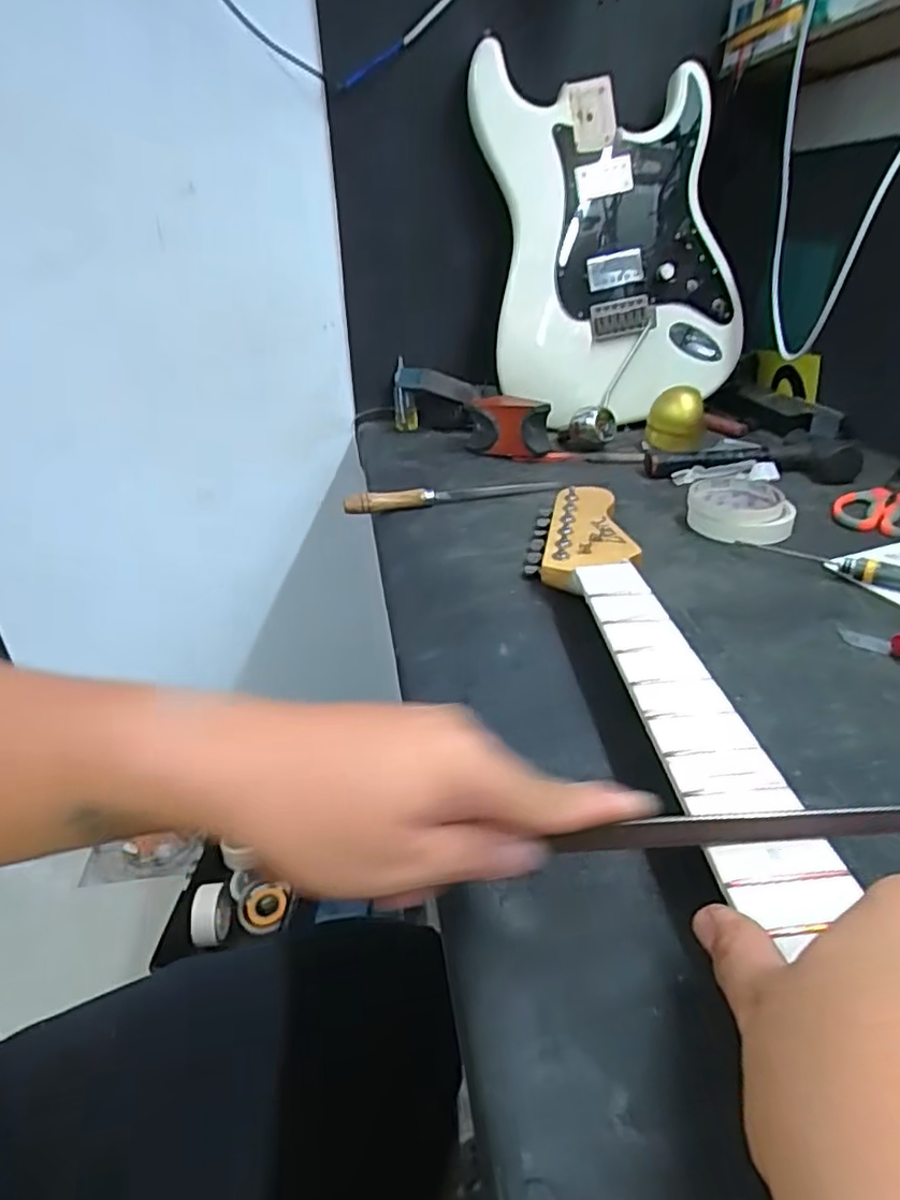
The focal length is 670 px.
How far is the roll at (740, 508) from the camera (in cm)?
62.1
